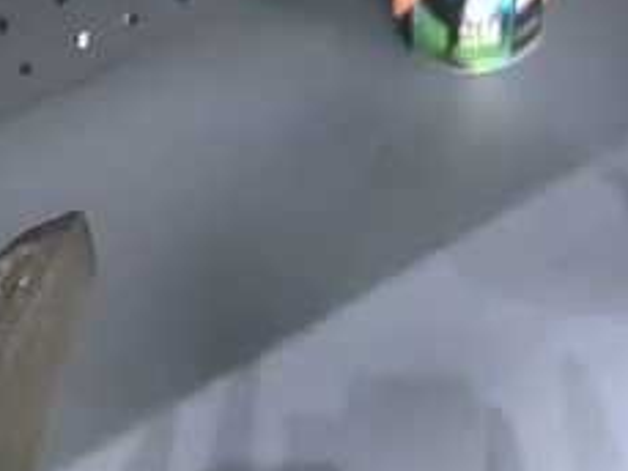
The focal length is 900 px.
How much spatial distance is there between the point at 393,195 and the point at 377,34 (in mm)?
89

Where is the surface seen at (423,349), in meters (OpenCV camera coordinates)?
(0.038, 0.038, 0.297)

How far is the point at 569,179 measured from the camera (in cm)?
33.9

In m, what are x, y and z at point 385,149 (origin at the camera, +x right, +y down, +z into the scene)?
(0.029, -0.034, 0.352)

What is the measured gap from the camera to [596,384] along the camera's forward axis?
0.285m

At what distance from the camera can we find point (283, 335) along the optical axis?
11.98 inches

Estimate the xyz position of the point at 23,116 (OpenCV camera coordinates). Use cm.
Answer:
(-11.7, -4.8, 37.7)

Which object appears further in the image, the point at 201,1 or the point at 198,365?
the point at 201,1

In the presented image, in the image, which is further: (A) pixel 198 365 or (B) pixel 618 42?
(B) pixel 618 42

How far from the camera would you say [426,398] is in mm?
286

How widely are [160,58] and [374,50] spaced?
3.59 inches

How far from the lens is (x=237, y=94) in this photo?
0.375 meters

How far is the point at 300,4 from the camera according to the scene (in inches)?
15.97

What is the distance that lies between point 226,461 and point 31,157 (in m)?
0.156

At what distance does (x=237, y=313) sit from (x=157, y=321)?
0.027m

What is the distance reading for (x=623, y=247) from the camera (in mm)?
318

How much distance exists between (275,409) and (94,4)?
0.603 feet

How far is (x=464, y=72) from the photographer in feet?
1.233

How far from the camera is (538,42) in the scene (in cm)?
38.8

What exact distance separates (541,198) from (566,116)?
46mm
